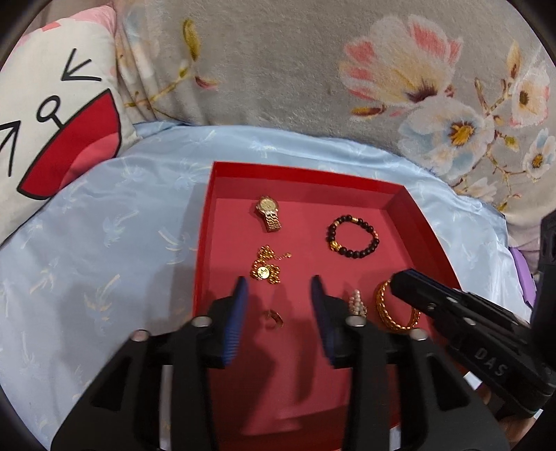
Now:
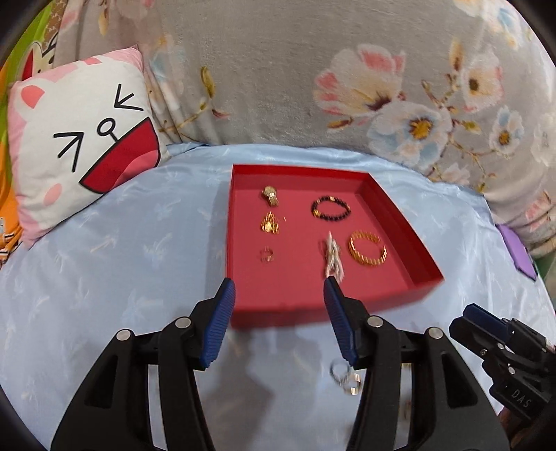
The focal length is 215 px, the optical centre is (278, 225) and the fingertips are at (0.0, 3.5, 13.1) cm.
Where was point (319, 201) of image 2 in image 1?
[337, 222]
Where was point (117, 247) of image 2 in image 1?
[55, 289]
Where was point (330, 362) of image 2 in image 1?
out of view
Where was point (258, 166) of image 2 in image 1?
[252, 165]
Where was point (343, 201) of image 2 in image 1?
[369, 224]
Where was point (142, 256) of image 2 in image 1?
[84, 311]
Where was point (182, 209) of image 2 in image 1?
[138, 229]
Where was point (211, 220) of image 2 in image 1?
[177, 251]
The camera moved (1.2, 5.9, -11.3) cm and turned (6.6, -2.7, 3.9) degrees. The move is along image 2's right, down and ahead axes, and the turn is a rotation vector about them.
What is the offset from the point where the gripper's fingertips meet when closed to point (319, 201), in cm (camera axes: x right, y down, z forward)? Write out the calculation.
Same point in image 1: (337, 222)
Lens distortion: small
With the camera's turn undone = (337, 222) rotated by (-6.6, 2.7, -3.9) degrees = (349, 243)
Shift in y = 243 − 201 = 42 px
Pixels from centre = 243 − 225 = 18 px
Depth = (focal length × move down − pixels from centre × move ahead) ÷ shift = (215 × 5.9 − 18 × (-11.3)) ÷ 42 = (1268.5 − (-203.4)) ÷ 42 = 1471.9 ÷ 42 = 35.0 cm
Right of the camera ≈ 6.8 cm
Down from the camera ≈ -4.0 cm
From the fingertips = (right, down, depth) − fingertips = (6.8, -4.0, 35.0) − (0.0, 3.5, 13.1) = (6.8, -7.5, 21.9) cm
Between the fingers? no
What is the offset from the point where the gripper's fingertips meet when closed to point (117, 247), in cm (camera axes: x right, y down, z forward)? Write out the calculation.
Same point in image 1: (55, 289)
Lens distortion: too large to triangulate
Estimated depth ≈ 22.4 cm
Right of the camera ≈ -21.2 cm
Down from the camera ≈ 2.9 cm
From the fingertips = (right, down, depth) − fingertips = (-21.2, 2.9, 22.4) − (0.0, 3.5, 13.1) = (-21.2, -0.6, 9.3) cm
Between the fingers? no
